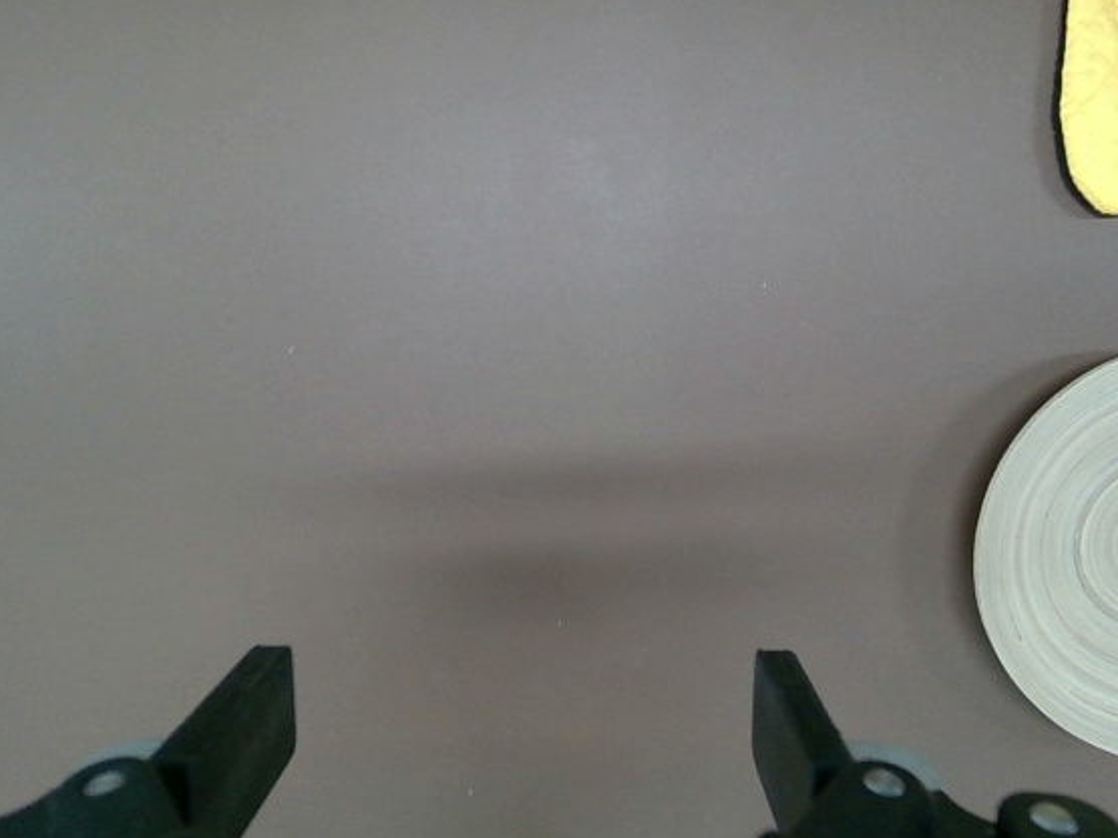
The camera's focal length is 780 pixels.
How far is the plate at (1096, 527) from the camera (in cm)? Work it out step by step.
True size ≈ 26.9 cm
Edge pixels: (1093, 370), (1093, 744)
Apparent size = 744 - 370 = 374 px
Depth = focal length · true size / apparent size = 780 · 26.9 / 374 = 56.1 cm
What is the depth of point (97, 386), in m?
0.567
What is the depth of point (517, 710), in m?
0.580
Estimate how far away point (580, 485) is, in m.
0.564
